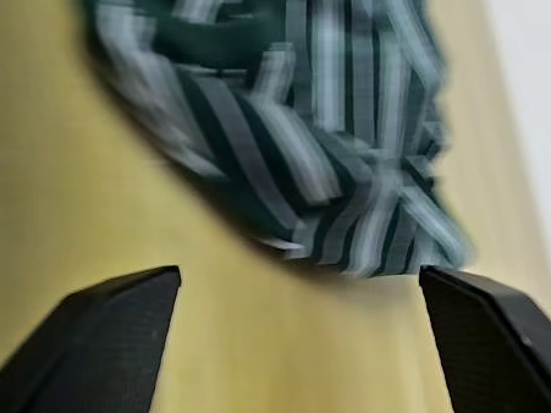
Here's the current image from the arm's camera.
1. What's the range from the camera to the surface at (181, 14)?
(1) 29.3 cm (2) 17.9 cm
2
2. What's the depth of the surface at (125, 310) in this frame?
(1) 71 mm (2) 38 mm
1
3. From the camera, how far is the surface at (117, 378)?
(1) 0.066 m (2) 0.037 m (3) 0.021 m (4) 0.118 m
1
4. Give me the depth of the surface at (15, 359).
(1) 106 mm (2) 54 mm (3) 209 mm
2
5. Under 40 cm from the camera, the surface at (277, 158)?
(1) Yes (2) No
1
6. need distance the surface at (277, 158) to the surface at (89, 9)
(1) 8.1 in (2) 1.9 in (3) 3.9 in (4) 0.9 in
3
